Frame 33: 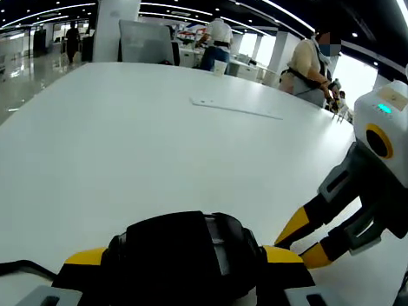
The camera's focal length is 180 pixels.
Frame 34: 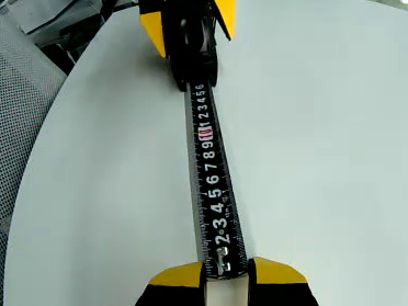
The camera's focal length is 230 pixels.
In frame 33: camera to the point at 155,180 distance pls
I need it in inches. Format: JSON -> {"estimate_in": 8.3}
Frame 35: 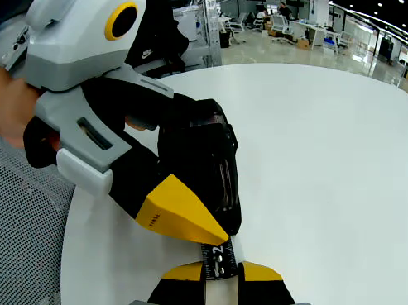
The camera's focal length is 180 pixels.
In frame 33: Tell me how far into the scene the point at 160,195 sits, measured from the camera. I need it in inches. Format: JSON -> {"estimate_in": 7.6}
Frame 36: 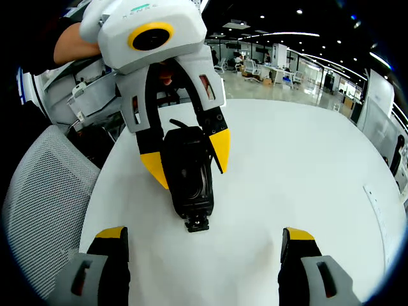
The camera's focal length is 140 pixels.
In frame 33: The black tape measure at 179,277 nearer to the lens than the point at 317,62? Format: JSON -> {"estimate": true}
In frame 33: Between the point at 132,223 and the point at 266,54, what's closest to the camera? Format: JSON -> {"estimate": "point at 132,223"}
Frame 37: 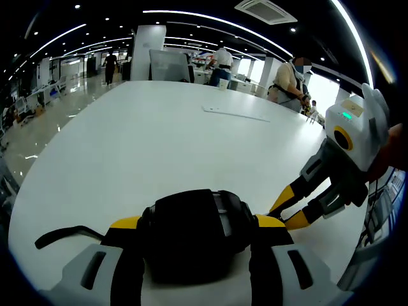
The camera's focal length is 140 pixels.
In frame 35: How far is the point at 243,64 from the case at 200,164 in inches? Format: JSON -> {"estimate_in": 16.1}
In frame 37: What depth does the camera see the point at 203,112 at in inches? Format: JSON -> {"estimate_in": 17.6}
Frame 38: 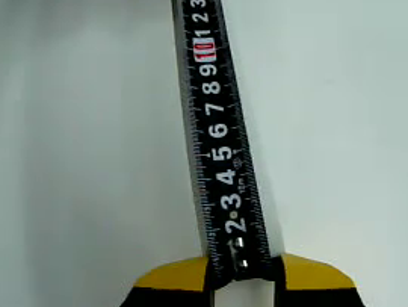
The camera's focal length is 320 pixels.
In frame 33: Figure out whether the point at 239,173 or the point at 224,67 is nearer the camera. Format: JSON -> {"estimate": "point at 239,173"}
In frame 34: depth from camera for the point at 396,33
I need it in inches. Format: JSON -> {"estimate_in": 10.2}
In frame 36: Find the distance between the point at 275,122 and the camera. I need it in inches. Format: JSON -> {"estimate_in": 12.8}
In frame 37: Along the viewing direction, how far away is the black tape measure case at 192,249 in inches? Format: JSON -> {"estimate_in": 2.6}
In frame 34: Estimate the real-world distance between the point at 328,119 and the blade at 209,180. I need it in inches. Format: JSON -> {"estimate_in": 4.4}
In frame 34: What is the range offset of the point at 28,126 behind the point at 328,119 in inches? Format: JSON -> {"estimate_in": 2.8}
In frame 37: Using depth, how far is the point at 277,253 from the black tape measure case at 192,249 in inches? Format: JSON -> {"estimate_in": 2.0}
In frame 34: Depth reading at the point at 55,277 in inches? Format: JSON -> {"estimate_in": 5.0}
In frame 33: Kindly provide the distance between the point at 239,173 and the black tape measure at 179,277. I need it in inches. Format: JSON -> {"estimate_in": 8.5}
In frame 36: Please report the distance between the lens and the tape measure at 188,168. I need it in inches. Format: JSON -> {"estimate_in": 4.7}
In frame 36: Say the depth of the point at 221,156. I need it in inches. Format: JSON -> {"estimate_in": 5.3}
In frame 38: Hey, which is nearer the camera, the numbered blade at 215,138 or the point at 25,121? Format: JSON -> {"estimate": "numbered blade at 215,138"}
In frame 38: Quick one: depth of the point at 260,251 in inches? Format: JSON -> {"estimate_in": 4.3}
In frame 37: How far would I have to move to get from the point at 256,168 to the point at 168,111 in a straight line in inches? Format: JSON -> {"estimate_in": 12.1}
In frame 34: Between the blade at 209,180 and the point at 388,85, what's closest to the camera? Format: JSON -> {"estimate": "blade at 209,180"}
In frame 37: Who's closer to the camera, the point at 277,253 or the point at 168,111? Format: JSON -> {"estimate": "point at 277,253"}
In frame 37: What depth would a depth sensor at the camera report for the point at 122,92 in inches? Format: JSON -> {"estimate_in": 20.4}
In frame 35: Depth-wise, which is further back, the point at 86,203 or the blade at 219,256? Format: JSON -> {"estimate": "point at 86,203"}
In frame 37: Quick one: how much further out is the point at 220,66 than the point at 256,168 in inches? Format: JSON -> {"estimate_in": 63.1}
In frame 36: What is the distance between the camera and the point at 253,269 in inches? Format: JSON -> {"estimate_in": 4.0}
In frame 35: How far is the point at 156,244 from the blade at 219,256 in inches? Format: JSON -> {"estimate_in": 2.4}
